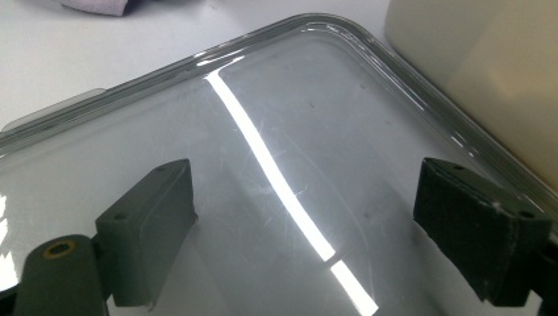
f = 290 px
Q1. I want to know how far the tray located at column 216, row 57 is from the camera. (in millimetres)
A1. approx. 143 mm

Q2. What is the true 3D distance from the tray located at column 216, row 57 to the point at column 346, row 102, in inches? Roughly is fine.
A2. approx. 3 in

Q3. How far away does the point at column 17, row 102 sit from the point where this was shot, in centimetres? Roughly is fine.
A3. approx. 13 cm

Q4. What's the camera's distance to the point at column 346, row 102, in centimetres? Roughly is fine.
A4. approx. 13 cm

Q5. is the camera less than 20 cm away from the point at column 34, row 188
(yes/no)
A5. yes

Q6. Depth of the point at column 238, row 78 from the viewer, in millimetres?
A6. approx. 136 mm

